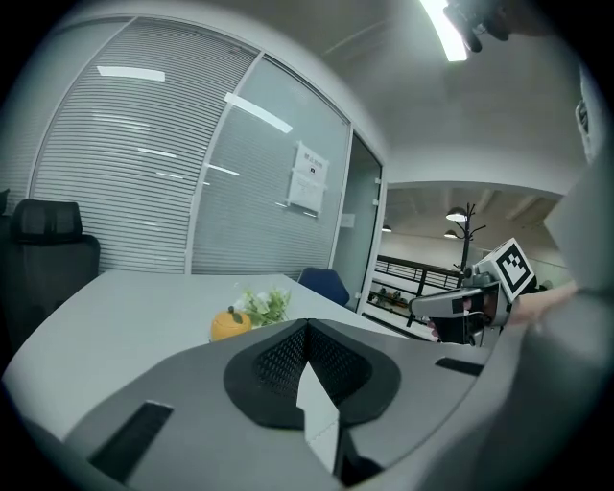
Question: What depth would a depth sensor at the camera report for the spot at pixel [215, 162]? Measure in mm.
Answer: 637 millimeters

Question: Camera-to-spot at pixel [367, 231] range? Measure in mm.
Answer: 1995 millimeters

Question: From the camera, how far is the spot at pixel [186, 305]? Measure in mm.
Answer: 374 millimeters

Question: what depth is the spot at pixel [418, 243] at
Measure in mm.
Answer: 3023 millimeters

Question: farther from camera: the spot at pixel [283, 339] than the spot at pixel [216, 137]?
Answer: no

Question: How far does the camera sit from the spot at pixel [295, 243]? Measure in mm.
Answer: 1075 millimeters

